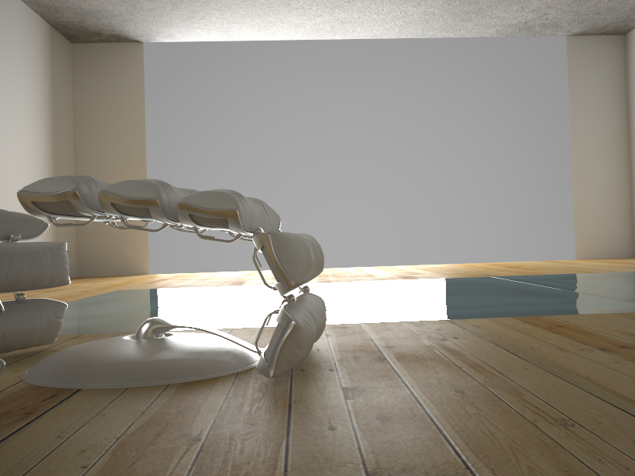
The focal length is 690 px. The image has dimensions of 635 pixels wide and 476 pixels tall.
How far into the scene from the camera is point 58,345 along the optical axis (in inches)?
81.1

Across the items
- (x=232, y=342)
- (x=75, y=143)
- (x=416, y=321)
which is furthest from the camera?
(x=75, y=143)

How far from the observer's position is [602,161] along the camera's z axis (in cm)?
741

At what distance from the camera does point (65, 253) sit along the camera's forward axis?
196cm

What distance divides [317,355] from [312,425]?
0.65 meters

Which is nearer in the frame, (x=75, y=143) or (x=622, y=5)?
(x=622, y=5)

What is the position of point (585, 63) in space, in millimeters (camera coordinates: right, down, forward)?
(2929, -1909, 7421)

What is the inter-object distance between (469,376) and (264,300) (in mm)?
2104

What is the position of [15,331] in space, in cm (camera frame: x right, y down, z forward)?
(-77, 24, 181)

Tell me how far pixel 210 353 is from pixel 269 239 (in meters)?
0.34

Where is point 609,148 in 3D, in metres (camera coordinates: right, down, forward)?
(3.19, -0.98, 7.42)

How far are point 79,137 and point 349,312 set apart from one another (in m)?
5.49

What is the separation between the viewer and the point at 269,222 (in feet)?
5.65

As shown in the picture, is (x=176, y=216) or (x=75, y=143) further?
(x=75, y=143)

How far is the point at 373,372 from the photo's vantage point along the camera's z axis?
1.44m

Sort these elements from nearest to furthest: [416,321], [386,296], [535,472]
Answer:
[535,472] < [416,321] < [386,296]

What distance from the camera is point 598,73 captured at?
24.4 ft

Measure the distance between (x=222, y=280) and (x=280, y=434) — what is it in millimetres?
4588

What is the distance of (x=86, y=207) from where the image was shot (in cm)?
143

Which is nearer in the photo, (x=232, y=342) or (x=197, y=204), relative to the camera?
(x=197, y=204)

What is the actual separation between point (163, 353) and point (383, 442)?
2.29 feet

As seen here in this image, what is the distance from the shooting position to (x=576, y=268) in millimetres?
5564

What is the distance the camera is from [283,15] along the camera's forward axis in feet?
21.6
